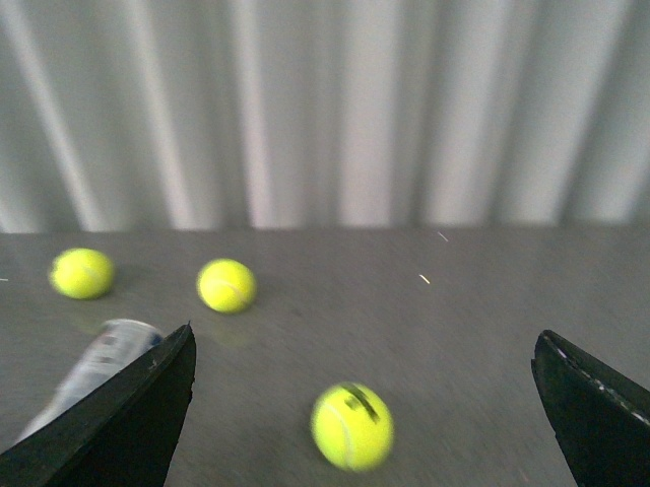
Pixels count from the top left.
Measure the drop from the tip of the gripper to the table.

10.9 inches

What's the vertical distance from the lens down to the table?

13.8 inches

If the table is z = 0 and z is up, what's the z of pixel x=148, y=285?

0.0 inches

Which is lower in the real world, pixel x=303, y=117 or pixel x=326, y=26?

Pixel x=303, y=117

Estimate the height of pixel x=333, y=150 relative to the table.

5.3 inches

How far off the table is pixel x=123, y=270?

0.0 inches

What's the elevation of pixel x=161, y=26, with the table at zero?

12.7 inches

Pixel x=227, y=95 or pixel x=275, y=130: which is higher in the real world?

Pixel x=227, y=95

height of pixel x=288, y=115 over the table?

7.8 inches

